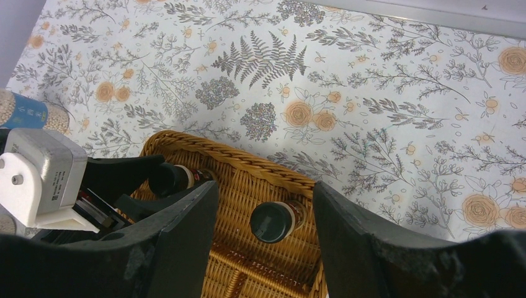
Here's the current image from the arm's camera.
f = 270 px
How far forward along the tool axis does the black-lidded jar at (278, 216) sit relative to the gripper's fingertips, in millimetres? About 39 mm
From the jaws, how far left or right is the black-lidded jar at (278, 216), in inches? Right 0.5 in
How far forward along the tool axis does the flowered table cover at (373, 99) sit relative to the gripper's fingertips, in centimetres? About 21.9 cm
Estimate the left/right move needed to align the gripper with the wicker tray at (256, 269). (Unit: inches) Left 0.4 in
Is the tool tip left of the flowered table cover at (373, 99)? Yes
